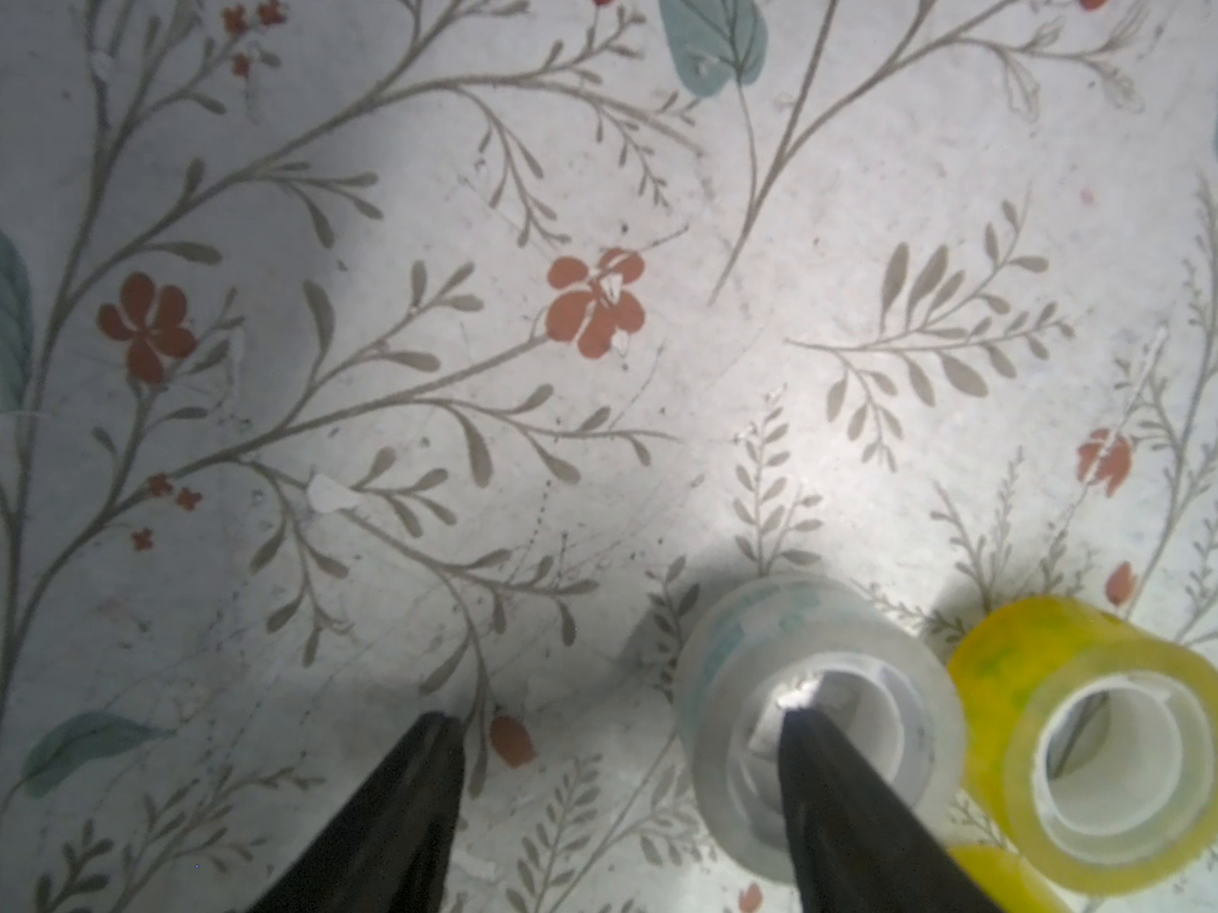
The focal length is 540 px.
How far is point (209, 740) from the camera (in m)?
0.099
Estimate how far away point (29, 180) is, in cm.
8.6
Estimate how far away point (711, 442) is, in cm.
9.9
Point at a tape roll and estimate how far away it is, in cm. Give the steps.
Position in the image: (1109, 825)
Edges: (995, 820), (1190, 651)
Size in pixels = sqrt((1190 - 995)^2 + (820 - 651)^2) = 258 px
True size ≈ 4.4 cm
Distance = focal length * true size / size in pixels = 540 * 4.4 / 258 = 9.2 cm
